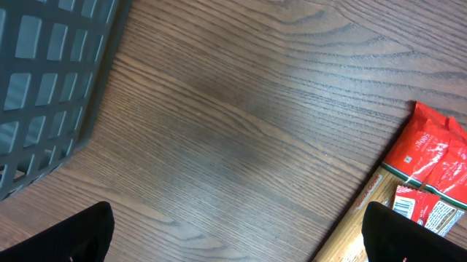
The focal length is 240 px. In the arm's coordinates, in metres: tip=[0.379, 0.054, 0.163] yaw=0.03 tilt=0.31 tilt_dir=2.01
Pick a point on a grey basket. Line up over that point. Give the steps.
Grey basket: pixel (59, 44)
Going straight down, the gripper lands at: (253, 135)
Error right in the picture ≈ -0.136 m
Error up in the picture ≈ 0.082 m
Picture right, in the arm's axes = (cos(yaw), sin(yaw)) = (cos(0.03), sin(0.03)) = (1.000, 0.030)
Picture up, in the arm's axes = (-sin(yaw), cos(yaw)) = (-0.030, 1.000)
Move = error right * picture right + error up * picture up = -0.136 * (1.000, 0.030) + 0.082 * (-0.030, 1.000) = (-0.138, 0.078) m
Goal = tip + move = (0.379, 0.054) + (-0.138, 0.078) = (0.241, 0.132) m
Length of the move = sqrt((-0.138)^2 + 0.078^2) = 0.159 m
Lined up already (within 0.02 m)? 0.159 >= 0.02, so no
